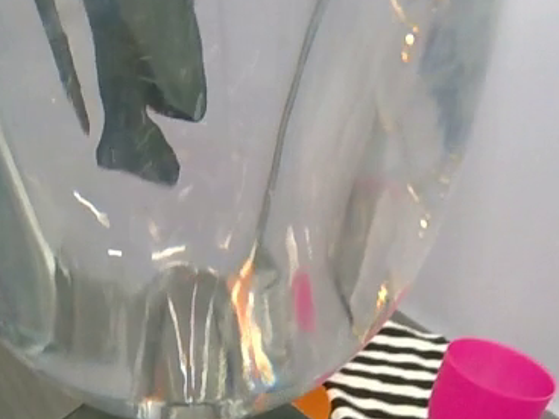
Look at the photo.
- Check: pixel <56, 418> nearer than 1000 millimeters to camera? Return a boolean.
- true
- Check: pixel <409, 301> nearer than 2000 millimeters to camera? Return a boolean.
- true
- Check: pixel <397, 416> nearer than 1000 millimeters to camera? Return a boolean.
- true
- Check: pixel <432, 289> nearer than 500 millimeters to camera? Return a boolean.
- false
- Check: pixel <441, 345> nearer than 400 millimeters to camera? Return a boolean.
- false
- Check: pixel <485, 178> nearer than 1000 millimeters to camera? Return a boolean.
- true
